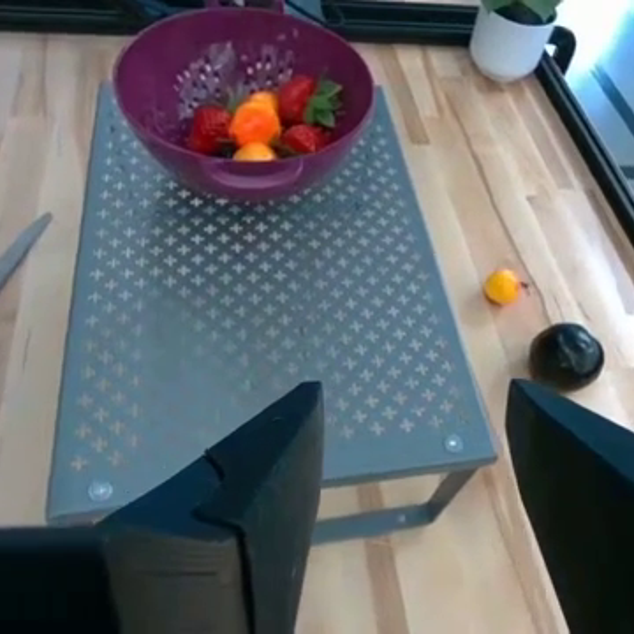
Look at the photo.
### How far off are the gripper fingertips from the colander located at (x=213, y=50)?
about 35.2 centimetres

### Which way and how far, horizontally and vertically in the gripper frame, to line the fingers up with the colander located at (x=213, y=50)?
11.7 centimetres left; 8.6 centimetres up

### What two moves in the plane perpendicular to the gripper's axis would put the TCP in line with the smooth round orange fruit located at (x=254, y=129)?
8.5 centimetres left; 3.7 centimetres up

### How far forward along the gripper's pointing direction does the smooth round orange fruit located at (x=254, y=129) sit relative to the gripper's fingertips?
about 27.6 centimetres

